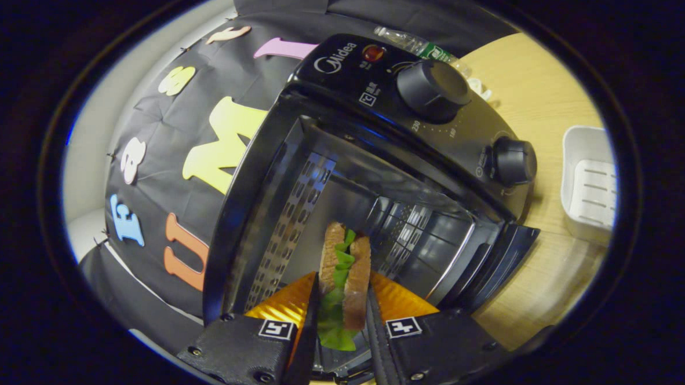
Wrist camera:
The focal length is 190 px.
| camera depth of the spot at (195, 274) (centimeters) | 49.4 |
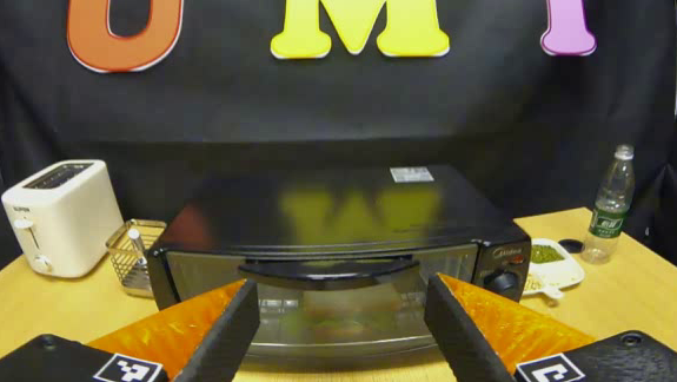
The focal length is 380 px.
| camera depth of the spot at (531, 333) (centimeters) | 9.9 |
